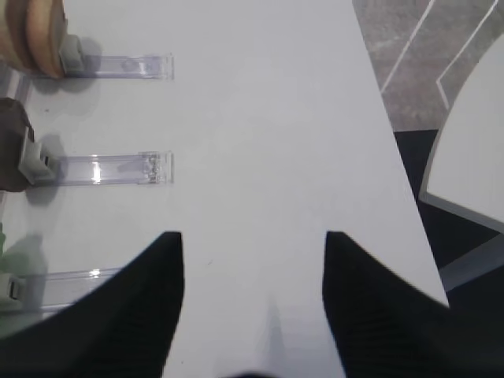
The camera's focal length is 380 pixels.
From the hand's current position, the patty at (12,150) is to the left.
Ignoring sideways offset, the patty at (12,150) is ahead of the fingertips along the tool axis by 23.3 centimeters.
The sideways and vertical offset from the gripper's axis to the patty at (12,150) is 21.7 centimeters left and 4.0 centimeters down.
